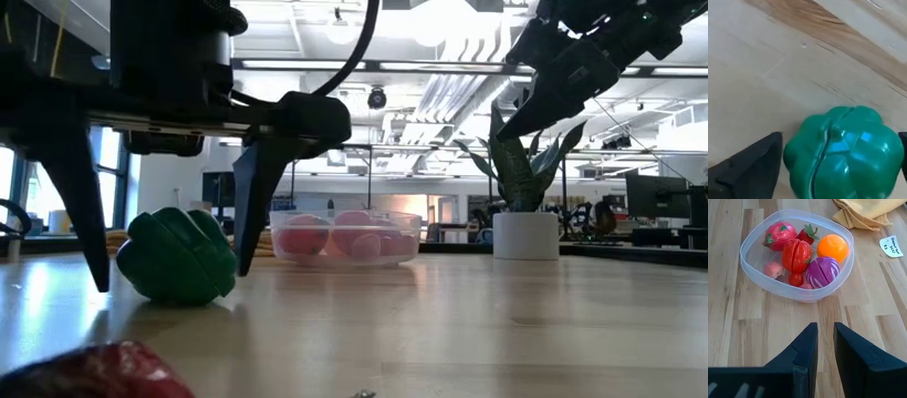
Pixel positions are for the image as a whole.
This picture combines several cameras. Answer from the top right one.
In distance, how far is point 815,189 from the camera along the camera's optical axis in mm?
78

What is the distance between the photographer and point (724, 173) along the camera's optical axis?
0.213 feet

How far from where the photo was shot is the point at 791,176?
8.4 cm

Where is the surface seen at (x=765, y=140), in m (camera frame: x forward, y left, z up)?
(0.093, 0.018, -0.018)

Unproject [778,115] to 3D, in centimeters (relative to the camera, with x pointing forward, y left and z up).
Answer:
(10.9, 1.4, -0.8)

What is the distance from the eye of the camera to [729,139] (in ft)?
0.379

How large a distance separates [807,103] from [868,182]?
0.048m

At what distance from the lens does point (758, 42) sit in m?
0.095

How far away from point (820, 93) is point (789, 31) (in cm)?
3.2

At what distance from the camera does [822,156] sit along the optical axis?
0.078 meters

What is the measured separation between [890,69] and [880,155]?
4.4cm

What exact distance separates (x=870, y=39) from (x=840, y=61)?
17 mm

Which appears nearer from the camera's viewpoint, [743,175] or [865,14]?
[743,175]

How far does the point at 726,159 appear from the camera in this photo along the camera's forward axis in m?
0.075

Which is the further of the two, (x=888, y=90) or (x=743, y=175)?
(x=888, y=90)

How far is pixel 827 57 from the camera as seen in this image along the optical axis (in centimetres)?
9.7
